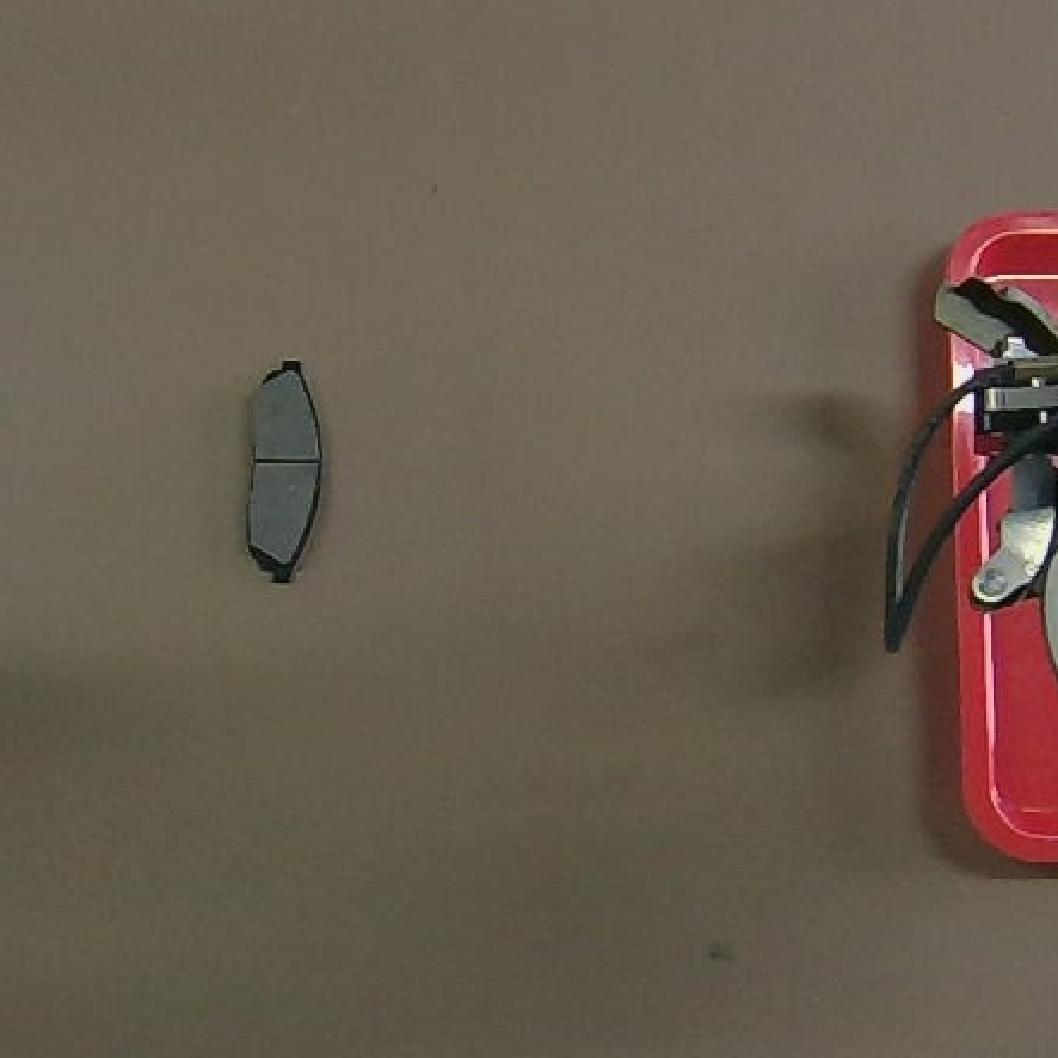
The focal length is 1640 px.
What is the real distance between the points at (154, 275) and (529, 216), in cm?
20.4
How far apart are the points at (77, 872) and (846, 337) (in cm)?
49.3
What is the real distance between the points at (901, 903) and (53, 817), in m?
0.438
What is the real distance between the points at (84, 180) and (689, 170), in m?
0.326
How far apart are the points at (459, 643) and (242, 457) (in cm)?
15.1
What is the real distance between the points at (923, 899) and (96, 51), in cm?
62.8
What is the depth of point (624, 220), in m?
0.882
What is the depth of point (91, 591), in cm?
85.5
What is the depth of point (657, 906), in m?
0.839
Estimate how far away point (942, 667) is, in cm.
85.0
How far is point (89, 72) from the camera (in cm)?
89.0
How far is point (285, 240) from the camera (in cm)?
88.0
